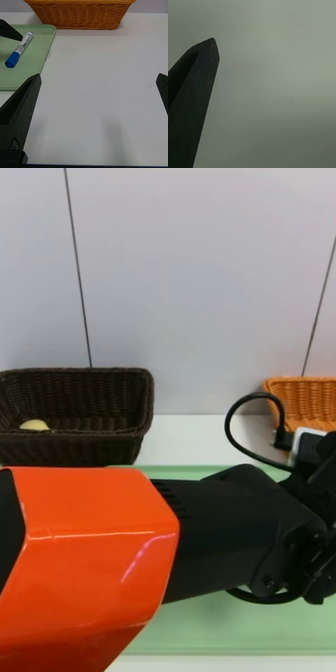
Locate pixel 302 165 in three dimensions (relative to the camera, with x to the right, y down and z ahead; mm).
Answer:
(22, 35, 153)

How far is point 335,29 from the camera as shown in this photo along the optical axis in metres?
0.156

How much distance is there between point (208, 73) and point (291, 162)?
0.061 metres

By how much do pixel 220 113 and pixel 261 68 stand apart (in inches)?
1.05

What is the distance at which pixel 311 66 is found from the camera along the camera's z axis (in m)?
0.157

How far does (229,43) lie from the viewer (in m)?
0.166

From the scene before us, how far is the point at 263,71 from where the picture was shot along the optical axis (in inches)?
6.34

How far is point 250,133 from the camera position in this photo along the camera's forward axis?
160 mm

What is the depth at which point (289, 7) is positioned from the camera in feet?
0.530

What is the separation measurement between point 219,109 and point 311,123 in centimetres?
4.2

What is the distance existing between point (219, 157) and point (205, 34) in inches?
2.22

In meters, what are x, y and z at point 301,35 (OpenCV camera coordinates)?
(0.023, -0.022, 0.159)

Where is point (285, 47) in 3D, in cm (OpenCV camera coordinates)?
(1.6, -1.7, 16.0)

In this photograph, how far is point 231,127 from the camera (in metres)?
0.162

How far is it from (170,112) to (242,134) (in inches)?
2.83

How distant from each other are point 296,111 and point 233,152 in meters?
0.033

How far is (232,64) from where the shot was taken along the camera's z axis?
165 millimetres

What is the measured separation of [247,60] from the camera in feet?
0.535
